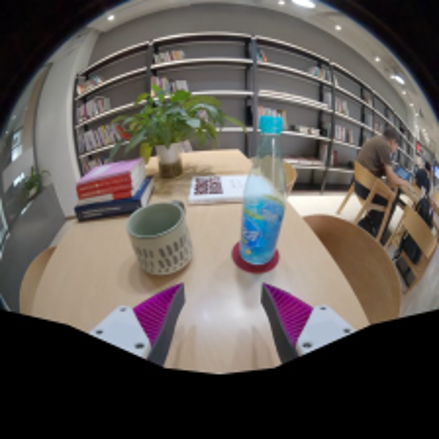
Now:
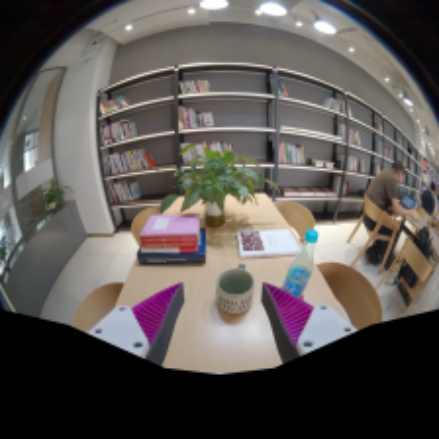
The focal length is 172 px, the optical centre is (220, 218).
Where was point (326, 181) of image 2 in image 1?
[311, 149]
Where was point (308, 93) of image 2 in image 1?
[290, 61]
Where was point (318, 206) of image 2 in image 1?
[304, 176]
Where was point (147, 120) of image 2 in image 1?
[121, 94]
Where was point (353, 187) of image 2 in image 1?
[342, 158]
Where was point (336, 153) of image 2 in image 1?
[321, 122]
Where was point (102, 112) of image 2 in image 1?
[79, 93]
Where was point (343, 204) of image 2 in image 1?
[332, 175]
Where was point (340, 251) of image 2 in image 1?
hidden
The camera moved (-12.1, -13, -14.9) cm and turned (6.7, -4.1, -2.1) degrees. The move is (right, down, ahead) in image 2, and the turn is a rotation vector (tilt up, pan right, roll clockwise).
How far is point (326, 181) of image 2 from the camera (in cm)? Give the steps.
In image 1: (311, 149)
Lens distortion: too large to triangulate
Estimated depth: about 227.2 cm
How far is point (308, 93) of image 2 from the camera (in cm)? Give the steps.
In image 1: (290, 61)
Lens distortion: too large to triangulate
Estimated depth: about 160.8 cm
